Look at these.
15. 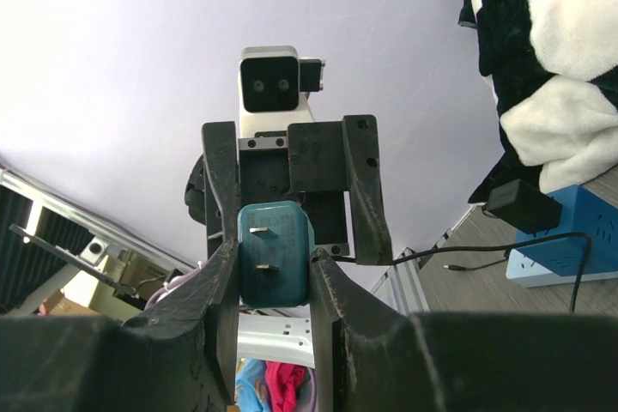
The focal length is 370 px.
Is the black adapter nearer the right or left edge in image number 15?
right
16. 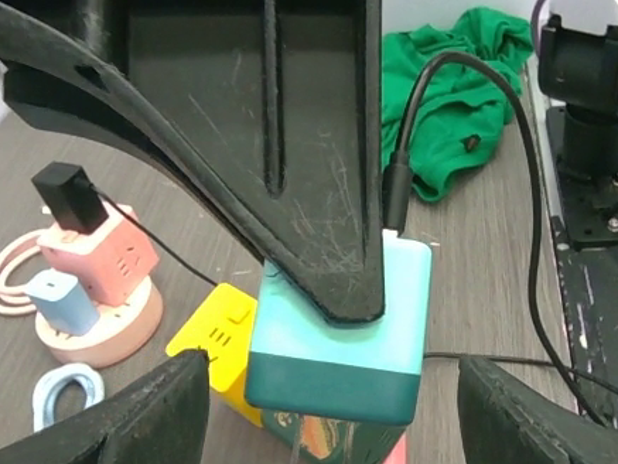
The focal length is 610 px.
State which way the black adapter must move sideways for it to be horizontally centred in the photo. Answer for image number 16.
right
